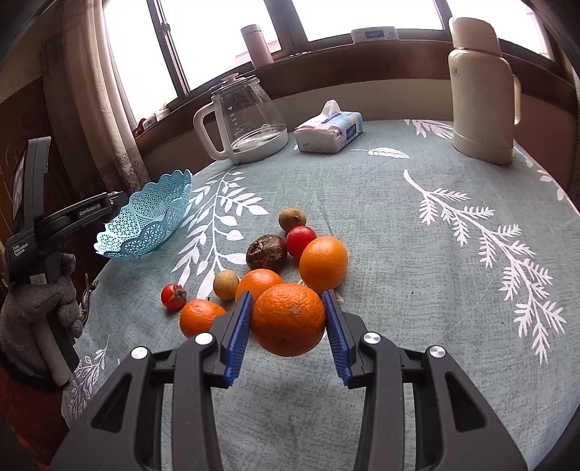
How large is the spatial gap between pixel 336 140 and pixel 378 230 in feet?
0.740

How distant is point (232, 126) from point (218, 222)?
0.267 meters

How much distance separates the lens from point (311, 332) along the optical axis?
3.70 inches

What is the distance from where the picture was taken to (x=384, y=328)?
0.133 meters

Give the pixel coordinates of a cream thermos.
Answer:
(482, 87)

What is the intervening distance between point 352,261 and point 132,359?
172 millimetres

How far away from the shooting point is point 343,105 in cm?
53.0

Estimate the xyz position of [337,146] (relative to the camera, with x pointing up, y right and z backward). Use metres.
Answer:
(0.163, 0.086, -0.364)

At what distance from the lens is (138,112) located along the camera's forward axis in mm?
915

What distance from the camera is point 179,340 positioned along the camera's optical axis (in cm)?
16.8

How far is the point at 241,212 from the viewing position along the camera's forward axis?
0.305 meters

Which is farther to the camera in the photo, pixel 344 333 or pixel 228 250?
pixel 228 250

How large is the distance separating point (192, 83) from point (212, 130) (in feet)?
1.117

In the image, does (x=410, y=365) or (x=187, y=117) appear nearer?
(x=410, y=365)

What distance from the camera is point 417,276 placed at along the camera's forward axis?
153mm

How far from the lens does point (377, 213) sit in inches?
8.70

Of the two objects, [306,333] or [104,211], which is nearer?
[306,333]

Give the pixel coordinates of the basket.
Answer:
(145, 221)

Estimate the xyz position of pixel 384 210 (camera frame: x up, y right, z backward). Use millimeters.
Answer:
(31, 103, -221)
